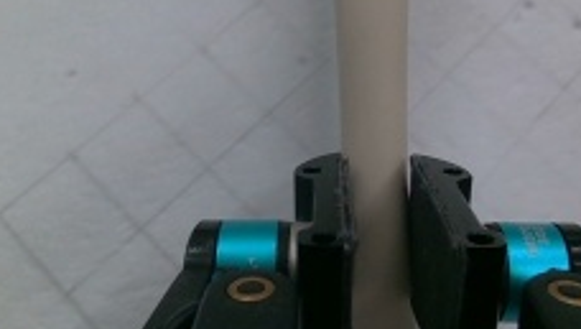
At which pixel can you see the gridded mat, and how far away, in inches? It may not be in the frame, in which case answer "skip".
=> (16, 62), 5.5 in
